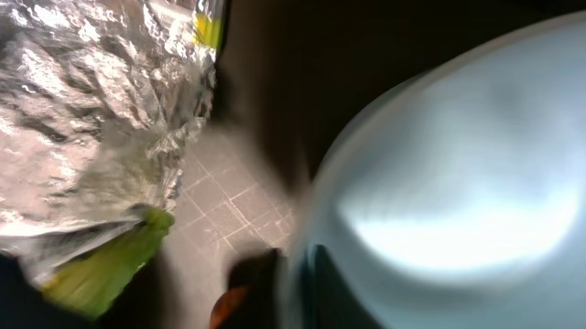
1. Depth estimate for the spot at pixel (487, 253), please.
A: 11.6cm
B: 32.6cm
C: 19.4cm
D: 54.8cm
A: 11.6cm
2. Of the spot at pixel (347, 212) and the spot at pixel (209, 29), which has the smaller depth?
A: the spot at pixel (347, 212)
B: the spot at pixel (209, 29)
B: the spot at pixel (209, 29)
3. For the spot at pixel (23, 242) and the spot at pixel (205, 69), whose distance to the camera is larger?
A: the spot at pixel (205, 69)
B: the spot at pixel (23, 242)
A: the spot at pixel (205, 69)
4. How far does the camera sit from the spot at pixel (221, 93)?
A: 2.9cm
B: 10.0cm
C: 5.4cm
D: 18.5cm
B: 10.0cm
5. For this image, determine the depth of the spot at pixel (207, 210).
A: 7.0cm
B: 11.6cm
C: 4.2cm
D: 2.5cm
B: 11.6cm
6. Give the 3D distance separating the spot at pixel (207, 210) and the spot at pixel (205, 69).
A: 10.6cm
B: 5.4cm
B: 5.4cm
